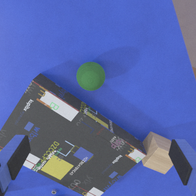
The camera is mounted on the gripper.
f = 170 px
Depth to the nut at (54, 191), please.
About 0.372 m.

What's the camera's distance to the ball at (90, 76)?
About 0.226 m.

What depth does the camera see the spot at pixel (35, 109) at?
About 0.255 m.

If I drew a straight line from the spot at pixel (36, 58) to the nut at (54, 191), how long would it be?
About 0.294 m.

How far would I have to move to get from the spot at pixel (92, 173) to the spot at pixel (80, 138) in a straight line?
About 0.082 m.

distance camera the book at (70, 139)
About 0.278 m.

